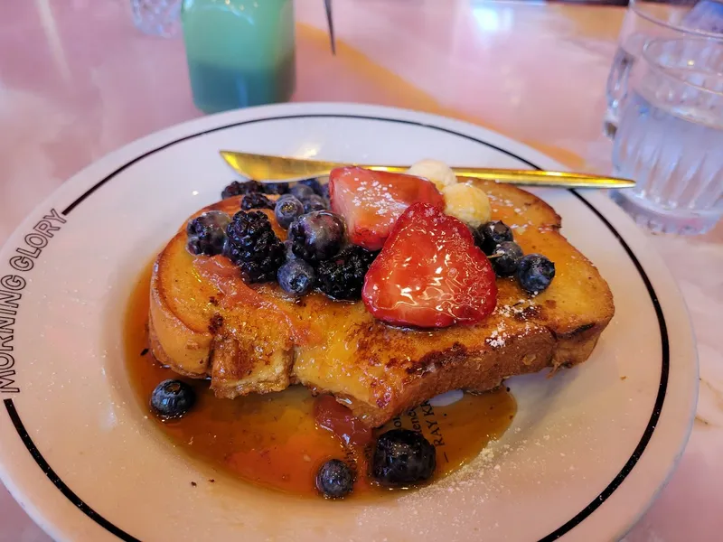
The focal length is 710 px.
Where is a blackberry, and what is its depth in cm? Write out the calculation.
Location: (254, 247)
Edges: (239, 210), (268, 281)
Size in pixels = sqrt((268 - 239)**2 + (281 - 210)**2) = 77 px
Physical size ~ 2.9 cm
Depth = focal length * physical size / size in pixels = 710 * 2.9 / 77 = 26.7 cm
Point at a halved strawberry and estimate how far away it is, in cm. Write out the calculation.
Location: (430, 274)
Edges: (370, 266), (495, 281)
Size in pixels = sqrt((495 - 370)**2 + (281 - 266)**2) = 126 px
Physical size ~ 4.5 cm
Depth = focal length * physical size / size in pixels = 710 * 4.5 / 126 = 25.4 cm
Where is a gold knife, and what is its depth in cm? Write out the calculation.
Location: (321, 169)
Edges: (223, 158), (632, 183)
Size in pixels = sqrt((632 - 223)**2 + (183 - 158)**2) = 410 px
Physical size ~ 19.3 cm
Depth = focal length * physical size / size in pixels = 710 * 19.3 / 410 = 33.4 cm
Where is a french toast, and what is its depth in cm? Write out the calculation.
Location: (362, 341)
Edges: (153, 337), (612, 312)
Size in pixels = sqrt((612 - 153)**2 + (337 - 312)**2) = 460 px
Physical size ~ 17.1 cm
Depth = focal length * physical size / size in pixels = 710 * 17.1 / 460 = 26.4 cm
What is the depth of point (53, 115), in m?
0.393
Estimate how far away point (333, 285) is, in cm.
26.2
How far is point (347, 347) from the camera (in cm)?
25.8
